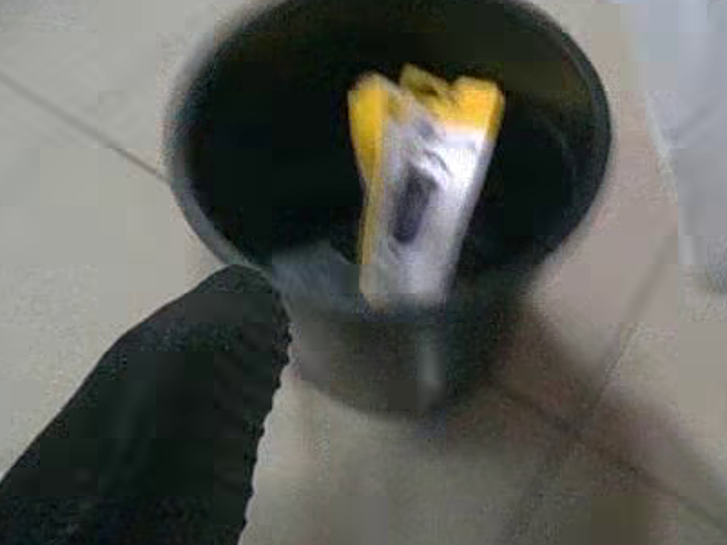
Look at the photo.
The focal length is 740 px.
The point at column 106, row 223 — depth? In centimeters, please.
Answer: 72.7 centimeters.
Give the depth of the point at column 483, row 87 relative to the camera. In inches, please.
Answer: 20.7 inches.
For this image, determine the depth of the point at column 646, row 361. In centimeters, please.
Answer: 62.4 centimeters.
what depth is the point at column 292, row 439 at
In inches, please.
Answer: 24.2 inches.
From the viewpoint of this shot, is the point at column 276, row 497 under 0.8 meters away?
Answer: Yep.
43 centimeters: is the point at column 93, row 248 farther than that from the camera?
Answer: Yep.
